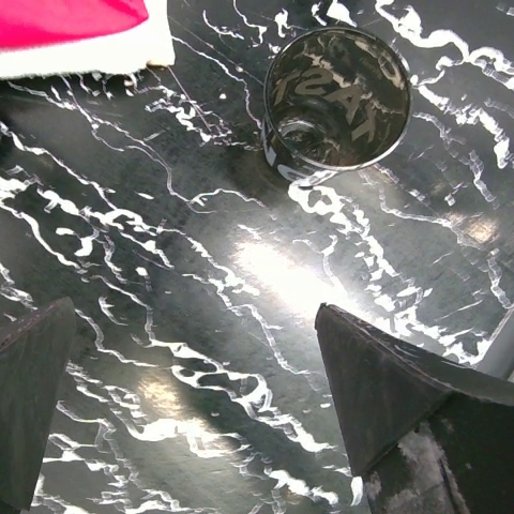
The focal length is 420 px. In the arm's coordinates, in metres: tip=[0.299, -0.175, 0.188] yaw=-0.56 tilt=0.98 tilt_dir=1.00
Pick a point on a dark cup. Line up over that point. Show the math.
Dark cup: at (337, 86)
Where the gripper would land: (193, 312)
Gap right in the image ≈ 0.098 m
Gap up in the image ≈ 0.160 m
Image right, in the arm's axes = (cos(yaw), sin(yaw)) = (cos(-0.56), sin(-0.56)) = (0.847, -0.531)
Image up, in the arm's axes = (-sin(yaw), cos(yaw)) = (0.531, 0.847)
Move = gap right × image right + gap up × image up = 0.098 × (0.847, -0.531) + 0.160 × (0.531, 0.847) = (0.168, 0.083) m
Target = tip + move = (0.299, -0.175) + (0.168, 0.083) = (0.467, -0.092) m
Distance to move = √(0.168² + 0.083²) = 0.187 m
Lined up before moving (within 0.02 m)? 0.187 ≥ 0.02, so no
